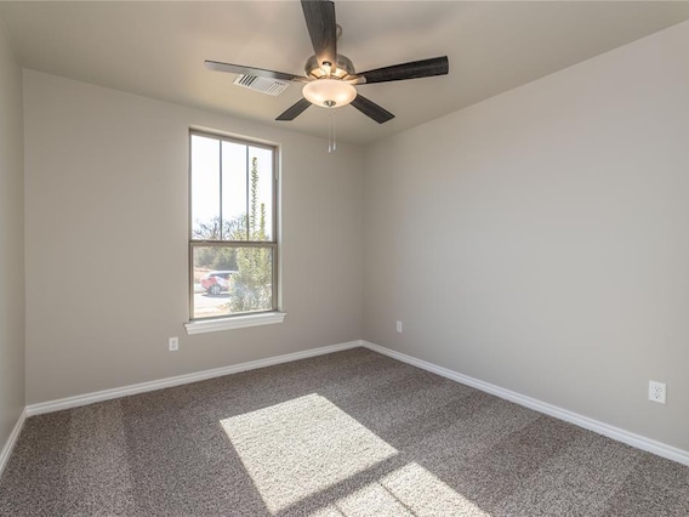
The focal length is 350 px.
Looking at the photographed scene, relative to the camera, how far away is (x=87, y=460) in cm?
207

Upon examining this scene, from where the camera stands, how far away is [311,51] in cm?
235

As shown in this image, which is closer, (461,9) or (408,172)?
(461,9)

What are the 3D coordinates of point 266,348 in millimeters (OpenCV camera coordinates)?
(-823, 958, 3715)

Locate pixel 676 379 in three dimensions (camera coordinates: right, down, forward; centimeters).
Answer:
(196, 71, 197)

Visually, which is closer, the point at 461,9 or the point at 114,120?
the point at 461,9

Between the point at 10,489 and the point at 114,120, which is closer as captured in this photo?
the point at 10,489

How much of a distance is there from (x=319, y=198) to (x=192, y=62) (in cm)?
187

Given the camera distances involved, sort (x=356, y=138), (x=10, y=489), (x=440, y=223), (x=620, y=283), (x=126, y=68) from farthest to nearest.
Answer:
1. (x=356, y=138)
2. (x=440, y=223)
3. (x=126, y=68)
4. (x=620, y=283)
5. (x=10, y=489)

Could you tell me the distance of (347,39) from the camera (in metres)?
2.17

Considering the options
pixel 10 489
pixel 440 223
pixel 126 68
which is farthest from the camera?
pixel 440 223

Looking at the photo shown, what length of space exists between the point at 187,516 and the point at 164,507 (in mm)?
146

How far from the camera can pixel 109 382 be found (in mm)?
2928

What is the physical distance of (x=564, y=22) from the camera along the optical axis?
6.46ft

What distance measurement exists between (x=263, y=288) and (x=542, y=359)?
2.71 metres

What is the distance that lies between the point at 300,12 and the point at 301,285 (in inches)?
103

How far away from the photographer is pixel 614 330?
7.28ft

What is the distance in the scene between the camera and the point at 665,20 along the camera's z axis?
1901mm

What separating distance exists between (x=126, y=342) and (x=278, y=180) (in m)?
2.09

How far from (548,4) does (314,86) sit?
4.43ft

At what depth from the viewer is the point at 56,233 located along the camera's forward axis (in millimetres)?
2728

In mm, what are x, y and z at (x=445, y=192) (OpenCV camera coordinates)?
(987, -642, 3334)

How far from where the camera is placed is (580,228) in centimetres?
237
